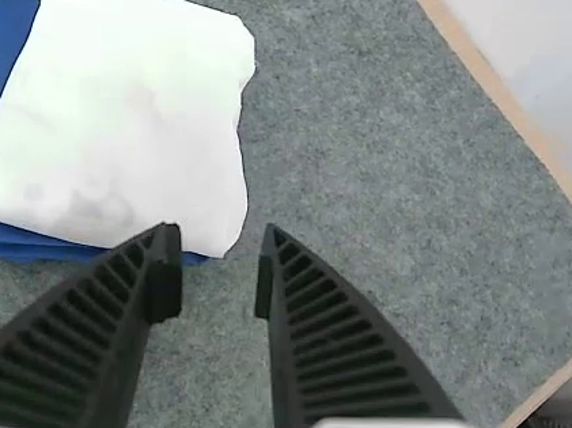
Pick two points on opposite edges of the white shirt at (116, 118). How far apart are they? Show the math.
Actual span ≈ 12.0 cm
Edge pixels: (5, 88), (240, 151)
Span in pixels = √((240 − 5)² + (151 − 88)²) = 243 px
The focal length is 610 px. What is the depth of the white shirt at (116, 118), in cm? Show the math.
Depth = focal length × actual span ÷ span in pixels = 610 × 12.0 ÷ 243 = 30.1 cm
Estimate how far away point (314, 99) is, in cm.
38.1
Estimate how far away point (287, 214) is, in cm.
35.1
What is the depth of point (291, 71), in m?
0.383
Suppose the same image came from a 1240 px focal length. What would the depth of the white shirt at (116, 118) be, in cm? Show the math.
Depth = focal length × actual span ÷ span in pixels = 1240 × 12.0 ÷ 243 = 61.2 cm
